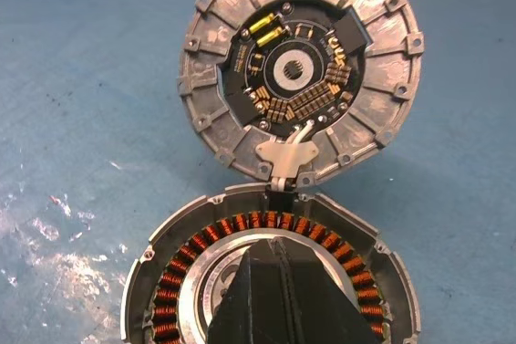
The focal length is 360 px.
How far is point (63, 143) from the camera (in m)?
0.214
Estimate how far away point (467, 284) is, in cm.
15.3
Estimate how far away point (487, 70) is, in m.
0.236
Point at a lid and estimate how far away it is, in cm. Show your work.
Position in the image: (297, 82)
Endpoints: (179, 90), (416, 90)
Size in the image = 416 - 179 = 237 px
Real size ≈ 9.1 cm
Distance from the camera = focal length × real size / size in the image = 360 × 9.1 / 237 = 13.8 cm
